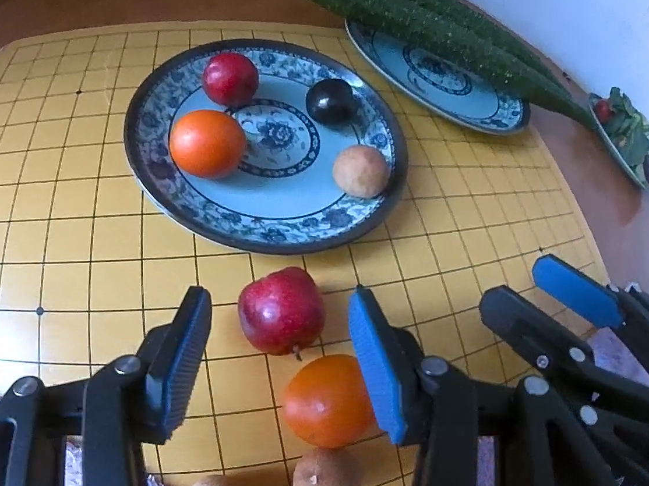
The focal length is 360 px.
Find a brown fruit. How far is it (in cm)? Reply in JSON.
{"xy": [360, 170], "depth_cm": 15.7}
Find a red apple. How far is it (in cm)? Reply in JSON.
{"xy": [281, 310], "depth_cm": 11.5}
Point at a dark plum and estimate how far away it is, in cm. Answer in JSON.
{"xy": [331, 102], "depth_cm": 18.2}
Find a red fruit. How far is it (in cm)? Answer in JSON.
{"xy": [230, 79], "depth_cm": 17.3}
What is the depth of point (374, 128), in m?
0.200
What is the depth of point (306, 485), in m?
0.093
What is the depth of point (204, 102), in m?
0.193
